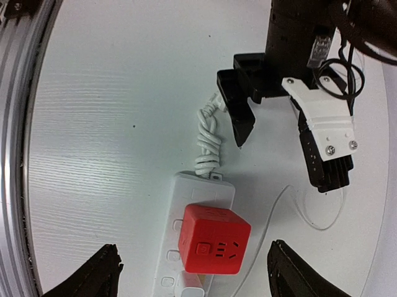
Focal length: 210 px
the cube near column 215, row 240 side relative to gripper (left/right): right
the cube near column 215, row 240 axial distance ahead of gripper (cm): 7
